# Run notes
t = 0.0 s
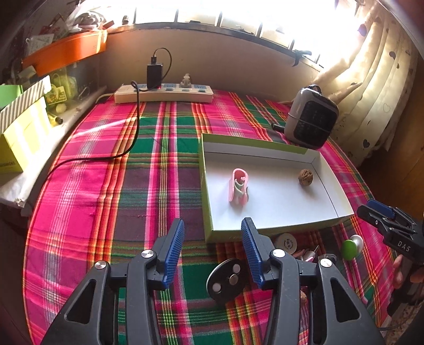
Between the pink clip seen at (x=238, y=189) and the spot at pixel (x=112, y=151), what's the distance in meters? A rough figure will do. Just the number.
0.20
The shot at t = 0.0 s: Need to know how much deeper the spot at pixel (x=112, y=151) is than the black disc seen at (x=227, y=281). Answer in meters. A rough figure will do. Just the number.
0.09
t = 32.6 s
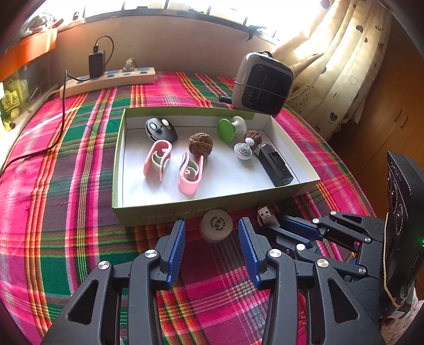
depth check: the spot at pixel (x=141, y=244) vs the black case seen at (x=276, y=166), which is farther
black case seen at (x=276, y=166)
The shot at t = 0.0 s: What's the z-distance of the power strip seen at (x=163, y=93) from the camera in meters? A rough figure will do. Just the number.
0.34
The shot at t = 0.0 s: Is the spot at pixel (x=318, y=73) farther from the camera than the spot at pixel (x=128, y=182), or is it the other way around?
spot at pixel (x=318, y=73)
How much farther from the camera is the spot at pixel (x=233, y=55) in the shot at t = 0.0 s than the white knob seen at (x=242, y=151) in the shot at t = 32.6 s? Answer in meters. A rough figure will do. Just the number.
0.22
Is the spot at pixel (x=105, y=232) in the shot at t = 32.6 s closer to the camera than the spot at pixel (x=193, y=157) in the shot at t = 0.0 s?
yes
